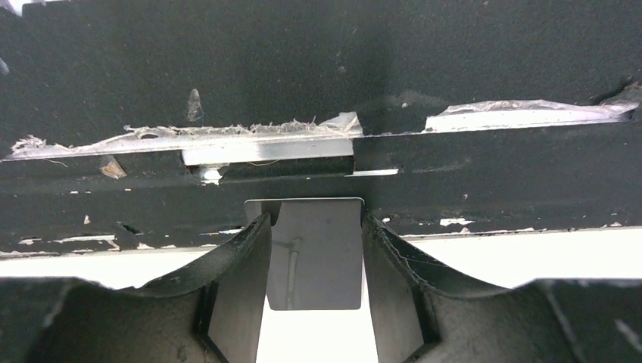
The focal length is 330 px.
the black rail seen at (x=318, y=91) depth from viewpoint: 11 cm
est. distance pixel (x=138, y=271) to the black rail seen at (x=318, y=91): 14 cm
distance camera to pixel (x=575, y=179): 14 cm
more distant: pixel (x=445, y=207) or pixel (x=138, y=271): Pixel (x=138, y=271)
